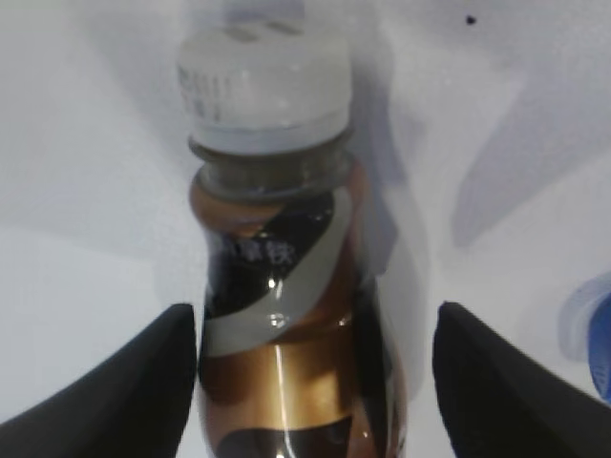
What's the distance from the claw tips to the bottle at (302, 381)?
Approx. 0.8 in.
